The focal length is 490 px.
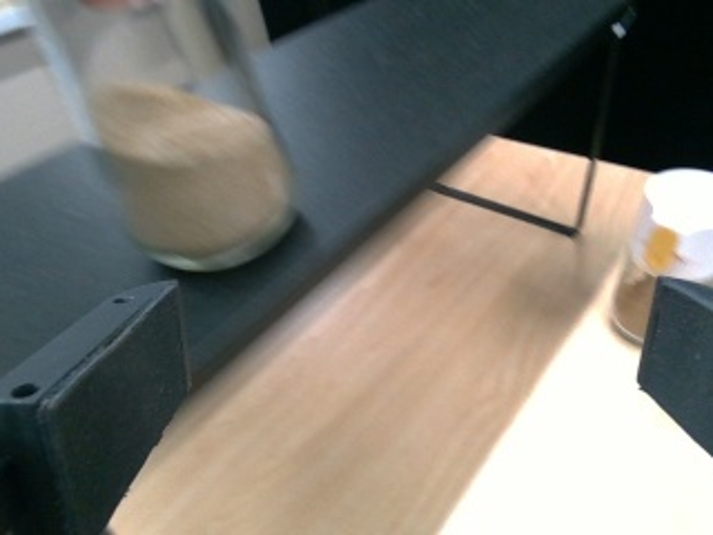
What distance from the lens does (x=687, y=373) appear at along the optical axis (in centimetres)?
7.8

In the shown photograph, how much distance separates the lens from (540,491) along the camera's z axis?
0.999ft

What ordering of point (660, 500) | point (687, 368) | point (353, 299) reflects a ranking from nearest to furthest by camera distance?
point (687, 368) < point (660, 500) < point (353, 299)

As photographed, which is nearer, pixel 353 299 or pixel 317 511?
pixel 317 511

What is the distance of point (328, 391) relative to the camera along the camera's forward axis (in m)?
0.387

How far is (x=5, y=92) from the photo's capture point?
48.28 inches

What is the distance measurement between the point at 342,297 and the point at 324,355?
0.220 ft

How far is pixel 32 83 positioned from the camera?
1253mm

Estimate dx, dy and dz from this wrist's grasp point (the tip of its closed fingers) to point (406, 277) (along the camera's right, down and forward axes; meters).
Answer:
(0.038, 0.002, 0.354)

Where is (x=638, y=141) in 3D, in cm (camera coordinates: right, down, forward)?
(50.5, -22.6, 85.7)

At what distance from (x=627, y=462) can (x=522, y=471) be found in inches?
2.60

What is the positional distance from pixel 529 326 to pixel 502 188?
20.1 centimetres

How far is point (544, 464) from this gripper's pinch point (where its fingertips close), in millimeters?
262

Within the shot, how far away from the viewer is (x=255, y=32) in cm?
145.6

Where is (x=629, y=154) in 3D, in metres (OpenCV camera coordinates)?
(0.501, -0.207, 0.879)

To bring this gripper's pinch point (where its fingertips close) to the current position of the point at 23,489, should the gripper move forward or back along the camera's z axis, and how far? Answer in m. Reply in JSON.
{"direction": "back", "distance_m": 0.051}

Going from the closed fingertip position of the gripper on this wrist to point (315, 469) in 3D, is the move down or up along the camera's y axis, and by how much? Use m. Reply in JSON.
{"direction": "down", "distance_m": 0.136}

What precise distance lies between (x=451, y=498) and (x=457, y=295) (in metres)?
0.183

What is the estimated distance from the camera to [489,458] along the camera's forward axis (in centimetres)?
32.7

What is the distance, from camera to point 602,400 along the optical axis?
0.341 meters

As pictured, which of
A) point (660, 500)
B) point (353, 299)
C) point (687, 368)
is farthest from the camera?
point (353, 299)

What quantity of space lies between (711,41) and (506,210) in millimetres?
508

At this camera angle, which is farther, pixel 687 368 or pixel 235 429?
pixel 235 429

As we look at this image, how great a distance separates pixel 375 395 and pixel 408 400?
0.026m

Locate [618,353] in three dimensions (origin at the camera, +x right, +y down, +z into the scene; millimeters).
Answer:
(201, 66, 368)

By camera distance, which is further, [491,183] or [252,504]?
[491,183]

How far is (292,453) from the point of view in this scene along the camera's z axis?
35.4 cm
